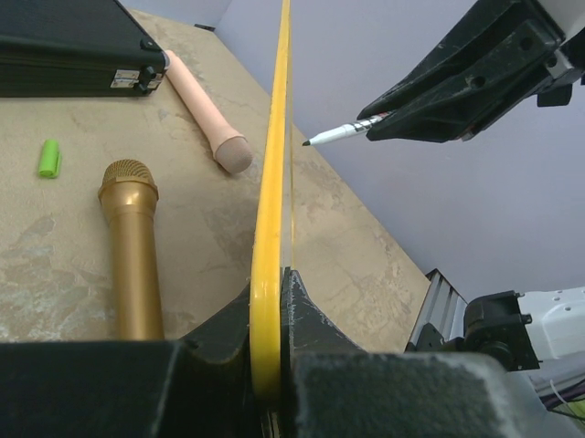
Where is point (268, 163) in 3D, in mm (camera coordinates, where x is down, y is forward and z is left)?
(-17, 106, 9)

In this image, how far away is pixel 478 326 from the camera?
0.41 m

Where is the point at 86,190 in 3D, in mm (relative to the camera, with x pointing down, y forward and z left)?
(-29, 322, 194)

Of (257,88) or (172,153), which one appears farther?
(257,88)

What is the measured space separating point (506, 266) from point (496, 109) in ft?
1.63

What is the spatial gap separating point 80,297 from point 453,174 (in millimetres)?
626

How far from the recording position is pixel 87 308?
0.856 ft

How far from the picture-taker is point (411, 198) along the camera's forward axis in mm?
711

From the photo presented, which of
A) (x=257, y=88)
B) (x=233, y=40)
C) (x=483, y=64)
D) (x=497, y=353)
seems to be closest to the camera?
(x=483, y=64)

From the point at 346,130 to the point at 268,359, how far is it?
20.5cm

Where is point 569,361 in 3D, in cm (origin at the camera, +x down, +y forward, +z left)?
(26.2, 65.9, -50.6)

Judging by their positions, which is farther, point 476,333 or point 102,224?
point 476,333

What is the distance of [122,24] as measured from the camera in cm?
42.6

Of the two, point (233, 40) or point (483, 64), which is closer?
point (483, 64)

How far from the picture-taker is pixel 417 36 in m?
0.64

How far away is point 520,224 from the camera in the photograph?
2.091 feet

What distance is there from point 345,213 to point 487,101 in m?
0.39

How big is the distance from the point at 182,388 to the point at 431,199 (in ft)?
2.34

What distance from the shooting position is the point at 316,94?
2.452 feet

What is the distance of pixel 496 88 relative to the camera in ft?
0.80

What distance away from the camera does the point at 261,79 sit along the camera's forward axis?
2.609 ft

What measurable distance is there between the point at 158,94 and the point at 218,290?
1.005 ft

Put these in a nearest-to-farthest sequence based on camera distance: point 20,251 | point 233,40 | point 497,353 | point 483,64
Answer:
point 483,64
point 20,251
point 497,353
point 233,40
